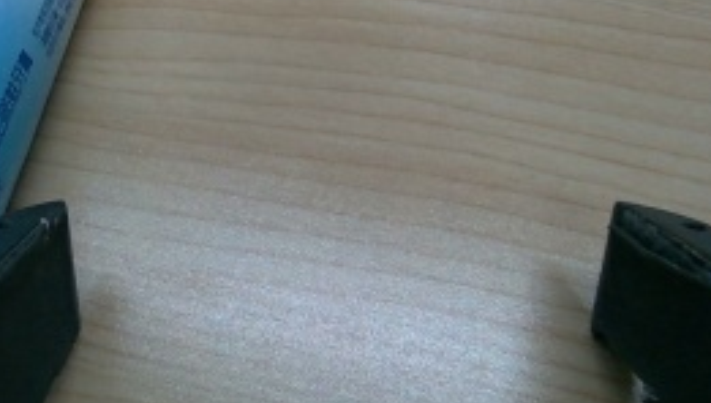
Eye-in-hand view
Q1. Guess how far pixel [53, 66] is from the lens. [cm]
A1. 10.5

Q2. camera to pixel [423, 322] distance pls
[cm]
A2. 10.6

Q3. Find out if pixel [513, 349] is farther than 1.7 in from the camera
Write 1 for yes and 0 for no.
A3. 1

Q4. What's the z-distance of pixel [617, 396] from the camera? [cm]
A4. 10.4

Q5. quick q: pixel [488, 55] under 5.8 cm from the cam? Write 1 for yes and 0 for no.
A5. 0

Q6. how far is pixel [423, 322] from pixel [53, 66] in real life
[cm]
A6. 8.3

